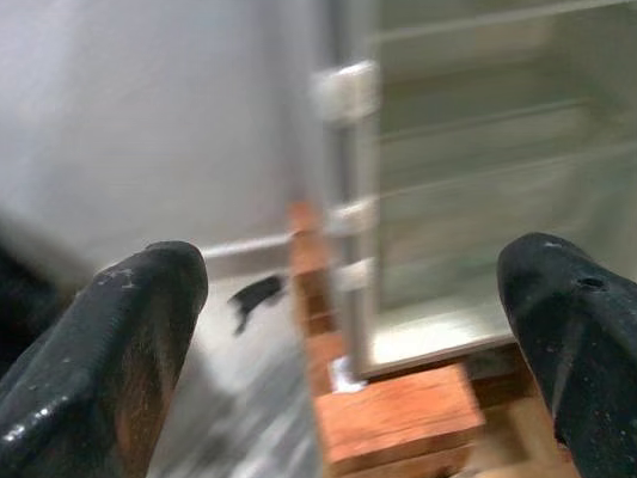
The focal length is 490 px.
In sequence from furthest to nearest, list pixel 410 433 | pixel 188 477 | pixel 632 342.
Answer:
1. pixel 188 477
2. pixel 410 433
3. pixel 632 342

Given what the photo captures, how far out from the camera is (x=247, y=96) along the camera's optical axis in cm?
81.0

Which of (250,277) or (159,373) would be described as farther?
(250,277)

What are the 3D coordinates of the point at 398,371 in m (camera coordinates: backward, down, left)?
(-0.679, 0.185, -0.112)

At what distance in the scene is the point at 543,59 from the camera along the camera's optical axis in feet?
2.407

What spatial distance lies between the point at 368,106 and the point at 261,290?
0.714 m

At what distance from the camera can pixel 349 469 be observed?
0.638 metres

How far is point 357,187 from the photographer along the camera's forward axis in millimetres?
410

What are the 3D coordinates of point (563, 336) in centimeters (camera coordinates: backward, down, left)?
(-7.6, 1.6, -3.9)

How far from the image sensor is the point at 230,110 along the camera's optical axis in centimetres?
81.9

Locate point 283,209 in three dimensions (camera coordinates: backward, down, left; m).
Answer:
(-0.981, -0.059, 0.070)

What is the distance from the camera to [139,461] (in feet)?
0.235

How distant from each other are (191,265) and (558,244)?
7.0 centimetres

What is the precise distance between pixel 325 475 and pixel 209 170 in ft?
1.818

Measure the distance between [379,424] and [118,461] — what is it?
61.5 cm

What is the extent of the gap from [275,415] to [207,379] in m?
0.149

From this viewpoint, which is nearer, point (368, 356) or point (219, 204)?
point (368, 356)

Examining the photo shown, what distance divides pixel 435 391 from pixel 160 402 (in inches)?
24.79

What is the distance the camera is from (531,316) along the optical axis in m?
0.087

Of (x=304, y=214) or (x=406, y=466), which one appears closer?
(x=406, y=466)

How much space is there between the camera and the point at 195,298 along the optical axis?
97 millimetres

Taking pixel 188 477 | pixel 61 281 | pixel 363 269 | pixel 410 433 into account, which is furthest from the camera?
pixel 61 281

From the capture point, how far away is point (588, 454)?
71mm
